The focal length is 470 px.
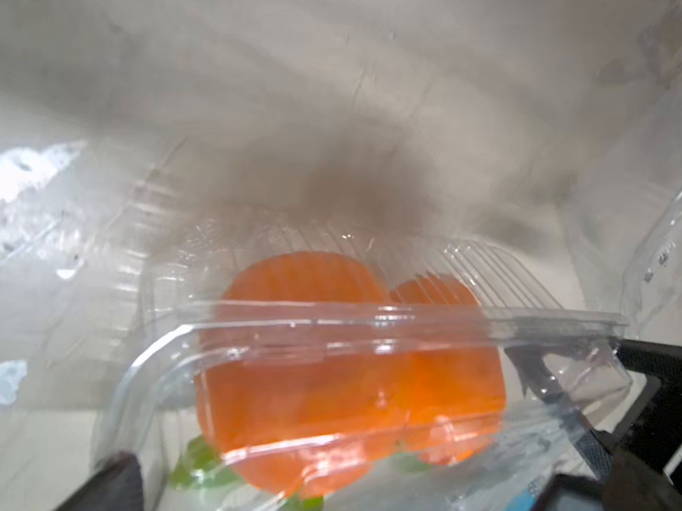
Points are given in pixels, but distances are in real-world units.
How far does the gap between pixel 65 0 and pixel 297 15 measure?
0.199 feet

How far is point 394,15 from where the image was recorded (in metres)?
0.154

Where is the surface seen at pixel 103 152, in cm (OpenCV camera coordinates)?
(-6.8, -2.9, 14.0)

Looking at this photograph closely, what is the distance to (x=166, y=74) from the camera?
136 mm

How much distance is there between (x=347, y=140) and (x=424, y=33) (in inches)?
1.81

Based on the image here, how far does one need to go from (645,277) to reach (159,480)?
341mm

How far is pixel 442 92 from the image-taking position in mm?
178

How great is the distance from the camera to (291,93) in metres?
0.154

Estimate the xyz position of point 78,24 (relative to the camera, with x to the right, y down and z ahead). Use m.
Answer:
(-0.067, -0.056, 0.122)

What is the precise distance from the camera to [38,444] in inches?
7.30

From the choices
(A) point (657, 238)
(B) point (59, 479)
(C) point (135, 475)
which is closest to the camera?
(C) point (135, 475)

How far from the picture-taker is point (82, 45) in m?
0.124

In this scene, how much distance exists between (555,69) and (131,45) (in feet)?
0.553

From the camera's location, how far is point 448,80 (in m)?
0.176

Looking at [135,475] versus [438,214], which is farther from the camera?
[438,214]

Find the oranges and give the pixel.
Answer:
[310, 368]

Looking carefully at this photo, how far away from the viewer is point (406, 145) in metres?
0.184

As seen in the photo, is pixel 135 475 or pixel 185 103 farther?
pixel 185 103
